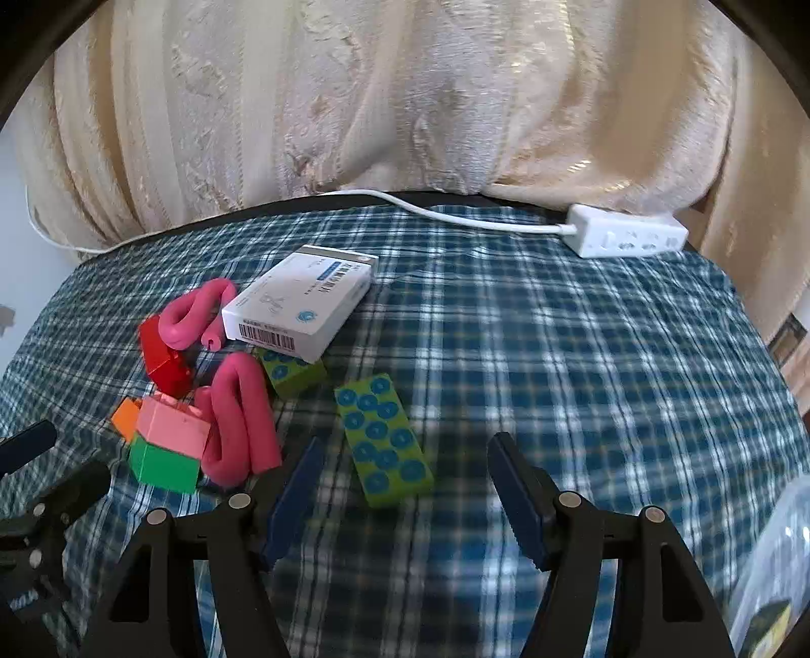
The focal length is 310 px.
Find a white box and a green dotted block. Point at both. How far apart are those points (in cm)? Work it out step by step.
White box: pixel (293, 309), depth ≈ 15.8 cm
Green dotted block: pixel (386, 453), depth ≈ 12.6 cm
Offset across the image ≈ 8.4 cm
Depth offset = 15.8 - 12.6 = 3.2 cm
Distance = √(offset across the image² + depth offset²) = √(8.4² + 3.2²) = 9.0 cm
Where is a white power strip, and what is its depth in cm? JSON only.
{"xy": [606, 234], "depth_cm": 23.1}
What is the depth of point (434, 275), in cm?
23.0
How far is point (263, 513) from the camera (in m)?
0.067
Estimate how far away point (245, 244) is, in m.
0.285
